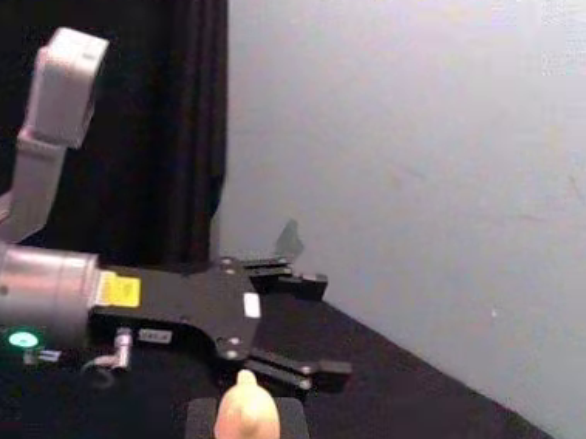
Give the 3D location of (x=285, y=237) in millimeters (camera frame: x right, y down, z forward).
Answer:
(-13, 25, 850)

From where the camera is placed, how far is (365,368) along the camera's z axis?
60.4cm

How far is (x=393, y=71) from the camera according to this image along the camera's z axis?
25.94 inches

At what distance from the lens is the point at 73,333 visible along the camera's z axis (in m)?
0.325

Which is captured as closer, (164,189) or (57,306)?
(57,306)

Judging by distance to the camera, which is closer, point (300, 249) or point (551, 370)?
point (551, 370)

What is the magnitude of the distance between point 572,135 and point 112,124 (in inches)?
26.59

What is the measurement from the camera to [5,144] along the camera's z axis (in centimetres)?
87.7

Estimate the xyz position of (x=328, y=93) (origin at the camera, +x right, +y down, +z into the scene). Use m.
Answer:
(0.041, -0.153, 0.754)

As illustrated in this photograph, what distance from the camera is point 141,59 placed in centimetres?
94.4

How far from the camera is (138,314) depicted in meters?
0.332

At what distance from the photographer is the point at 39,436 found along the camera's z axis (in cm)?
43.5

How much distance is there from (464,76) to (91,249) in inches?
25.61

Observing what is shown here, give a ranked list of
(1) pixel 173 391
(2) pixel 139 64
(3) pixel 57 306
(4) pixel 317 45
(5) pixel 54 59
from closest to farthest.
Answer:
1. (5) pixel 54 59
2. (3) pixel 57 306
3. (1) pixel 173 391
4. (4) pixel 317 45
5. (2) pixel 139 64

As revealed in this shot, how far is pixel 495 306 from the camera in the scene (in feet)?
1.867

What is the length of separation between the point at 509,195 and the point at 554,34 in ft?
0.440

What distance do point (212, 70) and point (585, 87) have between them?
59.0cm

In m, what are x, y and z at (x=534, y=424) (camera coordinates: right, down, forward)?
(0.202, 0.174, 0.542)

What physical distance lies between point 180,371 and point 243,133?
0.468m

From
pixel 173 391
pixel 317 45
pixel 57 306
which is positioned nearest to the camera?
pixel 57 306

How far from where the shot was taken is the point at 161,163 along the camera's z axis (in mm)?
980

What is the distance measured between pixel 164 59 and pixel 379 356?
591 millimetres

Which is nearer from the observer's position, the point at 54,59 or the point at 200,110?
the point at 54,59
